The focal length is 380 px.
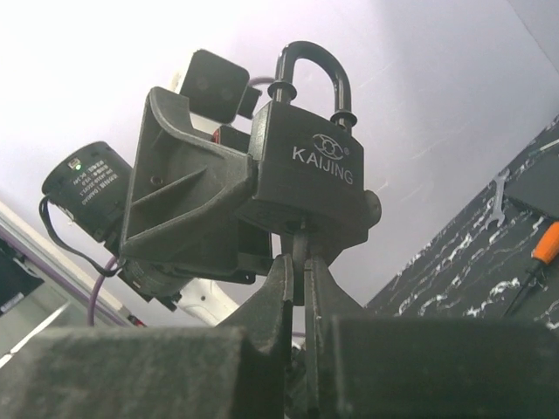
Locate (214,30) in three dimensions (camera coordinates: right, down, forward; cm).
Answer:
(-12.1, -33.8, 72.5)

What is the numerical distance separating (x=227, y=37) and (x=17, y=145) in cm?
43.4

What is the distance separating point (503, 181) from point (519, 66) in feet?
0.90

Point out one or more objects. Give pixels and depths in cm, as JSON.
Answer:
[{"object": "tiny black-headed key", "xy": [300, 243], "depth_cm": 14.4}]

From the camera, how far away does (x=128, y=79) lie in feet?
2.38

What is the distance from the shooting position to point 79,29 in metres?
0.71

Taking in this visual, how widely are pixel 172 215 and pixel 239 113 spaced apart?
125 millimetres

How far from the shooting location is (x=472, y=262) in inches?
23.64

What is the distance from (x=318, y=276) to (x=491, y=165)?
2.738 ft

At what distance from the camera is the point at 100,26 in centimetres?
70.8

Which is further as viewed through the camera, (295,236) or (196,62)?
(196,62)

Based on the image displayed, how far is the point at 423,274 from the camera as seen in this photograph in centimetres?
68.4

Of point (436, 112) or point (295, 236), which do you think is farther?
point (436, 112)

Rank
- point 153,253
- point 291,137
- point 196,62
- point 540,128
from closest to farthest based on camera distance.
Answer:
point 291,137 → point 153,253 → point 196,62 → point 540,128

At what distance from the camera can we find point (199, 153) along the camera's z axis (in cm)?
17.1

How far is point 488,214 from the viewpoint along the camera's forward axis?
2.183 ft

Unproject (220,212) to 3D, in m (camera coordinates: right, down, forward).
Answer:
(-0.022, 0.001, 0.147)

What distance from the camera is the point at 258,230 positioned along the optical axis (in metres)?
0.24
